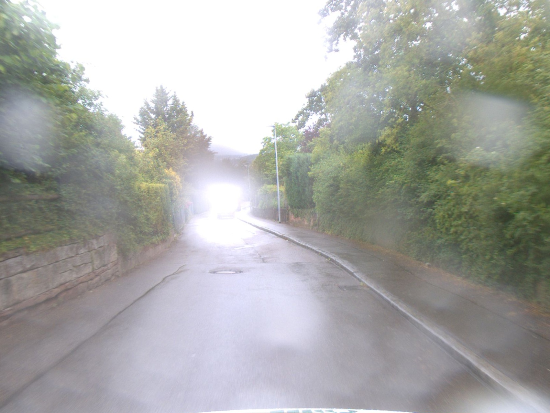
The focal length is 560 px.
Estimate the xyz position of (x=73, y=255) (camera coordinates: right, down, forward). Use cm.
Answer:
(-328, 76, 907)

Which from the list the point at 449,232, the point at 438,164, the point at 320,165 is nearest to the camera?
the point at 449,232

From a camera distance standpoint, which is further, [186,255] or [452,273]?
[186,255]

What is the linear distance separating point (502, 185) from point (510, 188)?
351 millimetres

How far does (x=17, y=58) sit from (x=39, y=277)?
299 cm

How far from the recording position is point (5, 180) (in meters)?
7.05

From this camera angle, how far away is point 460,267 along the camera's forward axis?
32.7 ft

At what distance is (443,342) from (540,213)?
1759 mm

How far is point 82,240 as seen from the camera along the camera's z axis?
371 inches

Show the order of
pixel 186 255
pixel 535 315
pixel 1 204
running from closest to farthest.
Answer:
pixel 535 315 < pixel 1 204 < pixel 186 255

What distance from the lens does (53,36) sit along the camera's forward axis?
6123 mm

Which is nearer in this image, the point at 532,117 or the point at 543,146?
the point at 543,146

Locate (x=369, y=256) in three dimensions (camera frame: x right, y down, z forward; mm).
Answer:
(2382, 1191, 13957)

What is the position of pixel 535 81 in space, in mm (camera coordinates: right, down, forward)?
(3646, -1664, 7686)

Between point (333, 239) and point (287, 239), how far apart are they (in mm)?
3703

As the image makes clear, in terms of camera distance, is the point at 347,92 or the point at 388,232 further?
the point at 388,232

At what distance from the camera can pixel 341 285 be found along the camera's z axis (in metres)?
10.5

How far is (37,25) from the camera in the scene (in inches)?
233

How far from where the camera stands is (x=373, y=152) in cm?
1556

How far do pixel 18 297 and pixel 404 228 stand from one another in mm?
9487

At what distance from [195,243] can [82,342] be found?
58.9 feet

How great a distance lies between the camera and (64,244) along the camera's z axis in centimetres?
874

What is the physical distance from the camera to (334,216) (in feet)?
74.8
